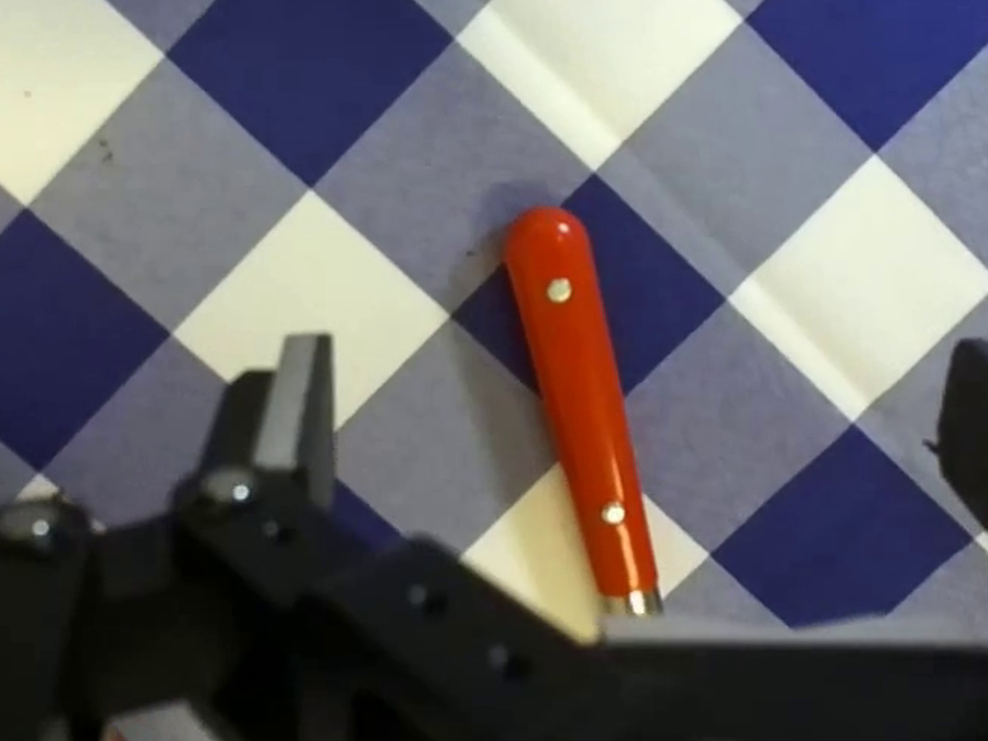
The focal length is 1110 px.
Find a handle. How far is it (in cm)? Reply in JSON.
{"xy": [548, 251], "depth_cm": 23.2}
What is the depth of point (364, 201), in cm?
24.0
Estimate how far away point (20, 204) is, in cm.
23.8
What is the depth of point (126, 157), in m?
0.237
